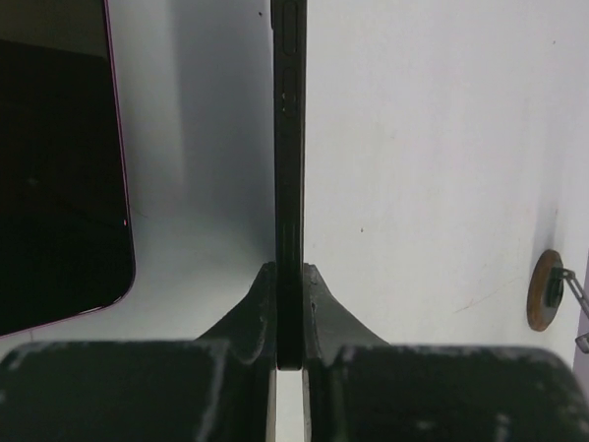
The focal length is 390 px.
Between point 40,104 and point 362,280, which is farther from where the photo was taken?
point 362,280

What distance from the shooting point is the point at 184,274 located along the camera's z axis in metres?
0.146

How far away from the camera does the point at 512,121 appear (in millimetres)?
326

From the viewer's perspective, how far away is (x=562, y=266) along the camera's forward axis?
0.437 m

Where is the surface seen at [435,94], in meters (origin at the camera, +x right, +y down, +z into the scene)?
(0.090, -0.081, 0.243)

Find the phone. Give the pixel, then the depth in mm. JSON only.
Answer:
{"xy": [288, 128], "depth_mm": 97}

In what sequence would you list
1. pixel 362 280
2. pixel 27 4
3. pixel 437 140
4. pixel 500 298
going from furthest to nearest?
1. pixel 500 298
2. pixel 437 140
3. pixel 362 280
4. pixel 27 4

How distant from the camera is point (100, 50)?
0.369 ft

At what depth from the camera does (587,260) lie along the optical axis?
553 millimetres

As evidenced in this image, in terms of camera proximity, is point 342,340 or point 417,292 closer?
point 342,340

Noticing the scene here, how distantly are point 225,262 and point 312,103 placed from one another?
82 millimetres

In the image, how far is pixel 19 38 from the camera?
99 millimetres

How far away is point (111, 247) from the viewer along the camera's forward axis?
12.2 cm

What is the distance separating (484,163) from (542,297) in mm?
201

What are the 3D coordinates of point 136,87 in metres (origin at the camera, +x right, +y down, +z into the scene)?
(-0.052, -0.044, 0.126)

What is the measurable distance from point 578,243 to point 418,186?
0.409 m

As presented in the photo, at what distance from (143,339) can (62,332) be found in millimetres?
29

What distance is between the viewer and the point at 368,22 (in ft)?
0.637
